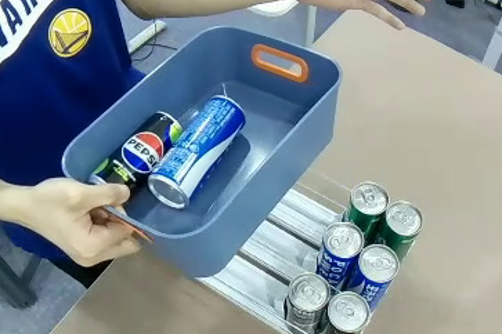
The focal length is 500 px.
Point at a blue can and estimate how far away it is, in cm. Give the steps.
Position in the image: (375, 273)
Edge pixels: (361, 294), (388, 247)
Apparent span = √((388 - 361)² + (294 - 247)²) = 54 px
Actual span ≈ 6.9 cm
Distance = focal length · actual span / apparent span = 500 · 6.9 / 54 = 63.9 cm
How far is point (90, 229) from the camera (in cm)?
49.9
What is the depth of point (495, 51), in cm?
169.8
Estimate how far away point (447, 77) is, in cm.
92.5
